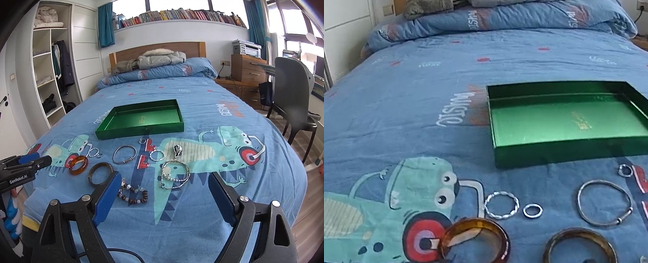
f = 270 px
Estimate the distance between the camera and pixel 458,167. Use centimetres. About 36.9 cm.
quick q: the green tray seen at 582,119 farther from cam than pixel 558,17? no
Depth estimate for pixel 442,12, please. Use centimetres. Roughly 142.8 cm.
Which is nearer to the camera, would you say: pixel 556,119 or pixel 511,258? That's pixel 511,258.
What's the depth to pixel 508,7? Use centimetres. Roughly 139.4 cm.
